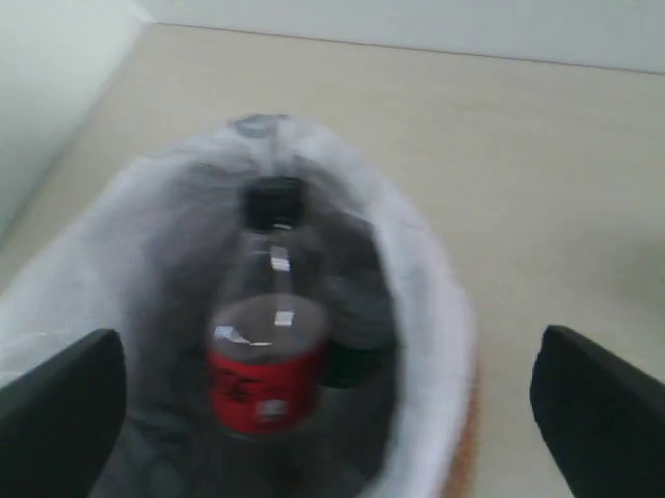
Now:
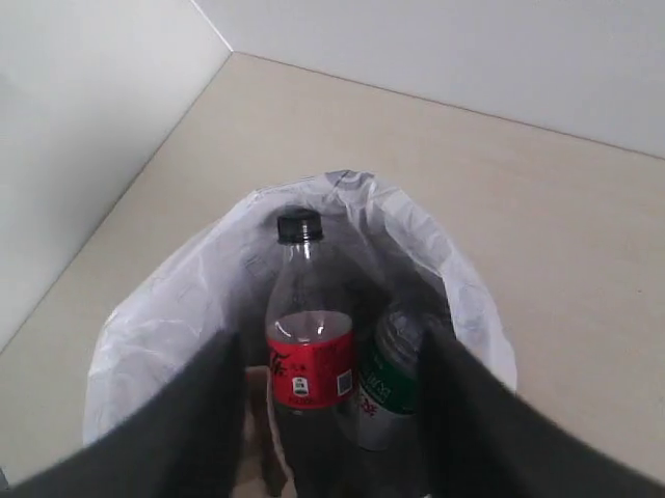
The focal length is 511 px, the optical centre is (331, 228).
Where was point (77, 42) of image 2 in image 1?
out of view
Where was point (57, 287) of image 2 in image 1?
out of view
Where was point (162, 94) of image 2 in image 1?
[67, 73]
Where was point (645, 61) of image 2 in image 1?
out of view
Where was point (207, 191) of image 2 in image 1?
hidden
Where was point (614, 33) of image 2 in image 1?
out of view
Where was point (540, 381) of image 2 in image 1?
on the gripper
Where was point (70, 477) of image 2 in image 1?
on the gripper
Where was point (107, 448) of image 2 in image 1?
on the gripper
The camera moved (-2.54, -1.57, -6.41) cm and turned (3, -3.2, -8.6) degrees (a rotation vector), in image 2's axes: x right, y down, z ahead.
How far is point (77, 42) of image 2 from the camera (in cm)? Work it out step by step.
Same point in image 1: out of view, so can't triangulate
Estimated depth ≈ 67.9 cm
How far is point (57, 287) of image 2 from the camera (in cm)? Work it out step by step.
Same point in image 1: out of view, so can't triangulate
Estimated depth ≈ 80.5 cm
